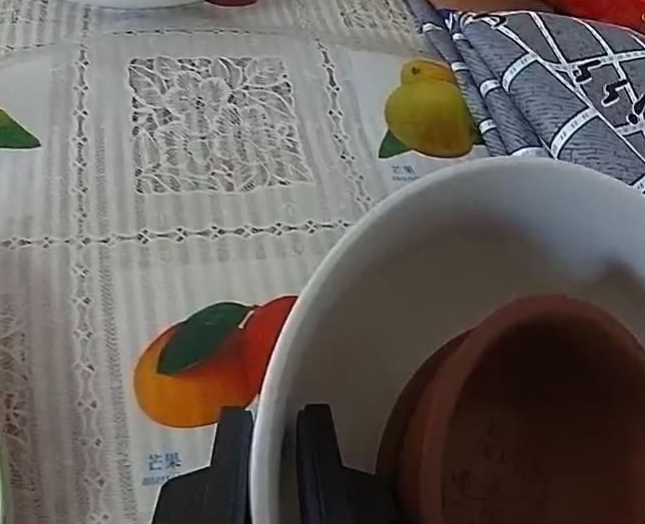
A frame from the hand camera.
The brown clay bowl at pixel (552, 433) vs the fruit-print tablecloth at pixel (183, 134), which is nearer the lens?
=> brown clay bowl
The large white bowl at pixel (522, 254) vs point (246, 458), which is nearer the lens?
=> point (246, 458)
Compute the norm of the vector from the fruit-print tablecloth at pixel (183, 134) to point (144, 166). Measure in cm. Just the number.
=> 2.7
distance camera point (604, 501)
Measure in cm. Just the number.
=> 12.1
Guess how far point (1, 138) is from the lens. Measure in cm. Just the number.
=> 24.3
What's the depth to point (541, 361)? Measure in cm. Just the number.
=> 12.3
